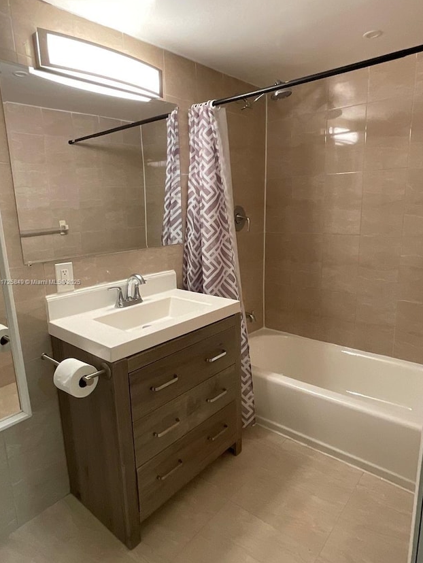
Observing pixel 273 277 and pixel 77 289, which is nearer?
pixel 77 289

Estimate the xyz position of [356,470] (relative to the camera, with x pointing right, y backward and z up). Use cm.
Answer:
(76, -189, -99)

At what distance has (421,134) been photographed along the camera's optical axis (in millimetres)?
2092

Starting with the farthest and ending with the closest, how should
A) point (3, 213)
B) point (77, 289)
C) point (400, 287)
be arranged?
point (400, 287)
point (77, 289)
point (3, 213)

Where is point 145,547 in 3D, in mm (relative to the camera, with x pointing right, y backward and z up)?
(-278, -1502, -1117)

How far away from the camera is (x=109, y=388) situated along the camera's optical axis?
134cm

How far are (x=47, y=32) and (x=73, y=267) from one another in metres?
0.97

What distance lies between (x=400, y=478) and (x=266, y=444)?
0.70 m

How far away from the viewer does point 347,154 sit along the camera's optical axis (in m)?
2.38

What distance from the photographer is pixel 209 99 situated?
221 centimetres

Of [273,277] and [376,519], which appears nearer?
[376,519]

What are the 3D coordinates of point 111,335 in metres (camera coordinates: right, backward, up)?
(-0.39, -1.39, -0.21)

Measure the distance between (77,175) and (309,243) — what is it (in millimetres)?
1681

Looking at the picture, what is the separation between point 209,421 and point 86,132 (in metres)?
1.50

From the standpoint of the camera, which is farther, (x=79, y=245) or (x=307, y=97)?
(x=307, y=97)

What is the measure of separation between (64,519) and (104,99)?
1975mm

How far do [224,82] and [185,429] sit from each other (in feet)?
6.82

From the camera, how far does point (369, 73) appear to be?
7.26 ft

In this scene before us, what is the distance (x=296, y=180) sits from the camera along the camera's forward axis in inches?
104

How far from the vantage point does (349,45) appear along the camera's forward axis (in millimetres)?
1966

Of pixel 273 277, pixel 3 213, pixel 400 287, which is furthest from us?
pixel 273 277

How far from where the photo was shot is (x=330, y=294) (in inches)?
103

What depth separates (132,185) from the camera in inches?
75.0
